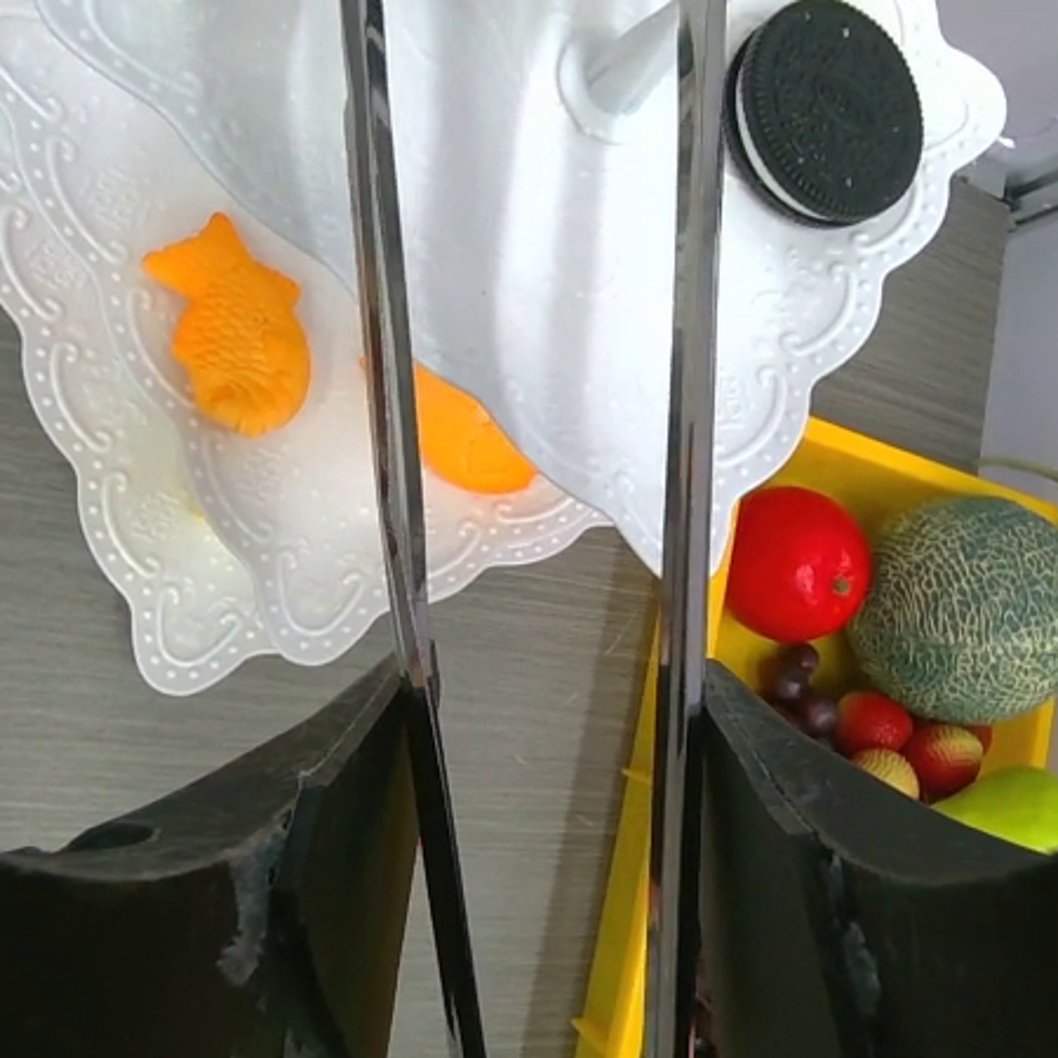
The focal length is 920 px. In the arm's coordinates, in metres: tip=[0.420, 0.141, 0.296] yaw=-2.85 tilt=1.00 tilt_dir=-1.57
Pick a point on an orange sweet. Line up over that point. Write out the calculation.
Orange sweet: at (240, 342)
Where the gripper would land: (304, 637)
Gap right in the picture ≈ -0.041 m
Gap up in the picture ≈ 0.084 m
Picture right, in the arm's axes = (cos(yaw), sin(yaw)) = (cos(-2.85), sin(-2.85)) = (-0.958, -0.287)
Picture up, in the arm's axes = (-sin(yaw), cos(yaw)) = (0.287, -0.958)
Move = gap right × picture right + gap up × picture up = -0.041 × (-0.958, -0.287) + 0.084 × (0.287, -0.958) = (0.063, -0.069) m
Goal = tip + move = (0.420, 0.141) + (0.063, -0.069) = (0.483, 0.072) m
Distance to move = √(0.063² + (-0.069)²) = 0.093 m
Already lined up (within 0.02 m)? 0.093 ≥ 0.02, so no
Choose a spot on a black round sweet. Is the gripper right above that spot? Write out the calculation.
Black round sweet: at (826, 106)
Where the gripper would land: (304, 637)
Gap right in the picture ≈ 0.060 m
Gap up in the picture ≈ 0.113 m
Picture right, in the arm's axes = (cos(yaw), sin(yaw)) = (cos(-2.85), sin(-2.85)) = (-0.958, -0.287)
Picture up, in the arm's axes = (-sin(yaw), cos(yaw)) = (0.287, -0.958)
Move = gap right × picture right + gap up × picture up = 0.060 × (-0.958, -0.287) + 0.113 × (0.287, -0.958) = (-0.025, -0.125) m
Goal = tip + move = (0.420, 0.141) + (-0.025, -0.125) = (0.395, 0.016) m
Distance to move = √((-0.025)² + (-0.125)²) = 0.127 m
Lined up (within 0.02 m)? 0.127 ≥ 0.02, so no
